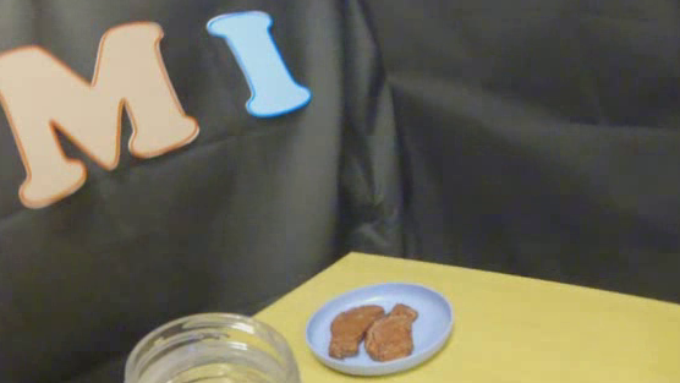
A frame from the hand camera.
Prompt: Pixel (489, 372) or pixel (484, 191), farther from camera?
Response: Probably pixel (484, 191).

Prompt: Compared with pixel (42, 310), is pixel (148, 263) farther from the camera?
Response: Yes

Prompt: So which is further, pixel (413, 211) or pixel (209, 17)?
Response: Pixel (413, 211), by depth.

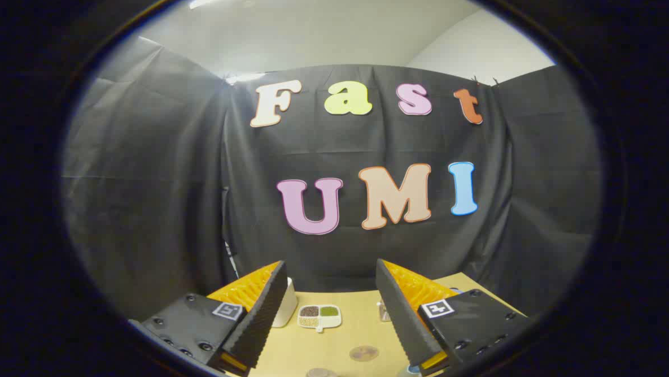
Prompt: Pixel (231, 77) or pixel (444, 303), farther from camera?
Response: Probably pixel (231, 77).

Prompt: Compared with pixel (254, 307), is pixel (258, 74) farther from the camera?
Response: Yes

